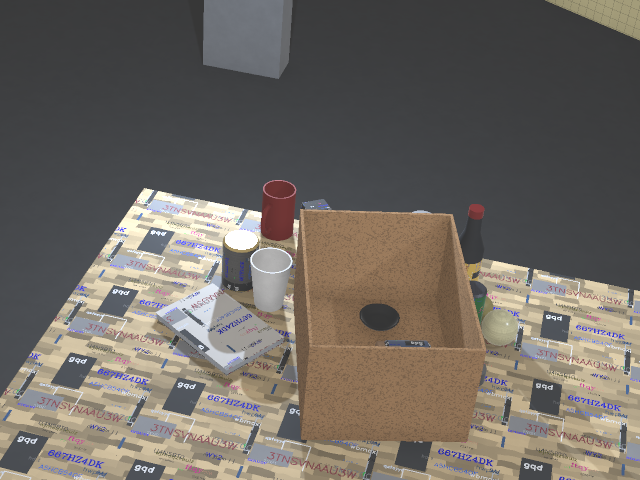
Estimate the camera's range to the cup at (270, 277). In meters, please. around 2.29 meters
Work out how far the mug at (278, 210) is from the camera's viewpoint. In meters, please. around 2.51 meters
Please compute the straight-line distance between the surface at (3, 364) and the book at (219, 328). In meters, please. around 1.17 meters
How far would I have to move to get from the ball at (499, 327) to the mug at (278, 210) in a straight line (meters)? around 0.54 meters
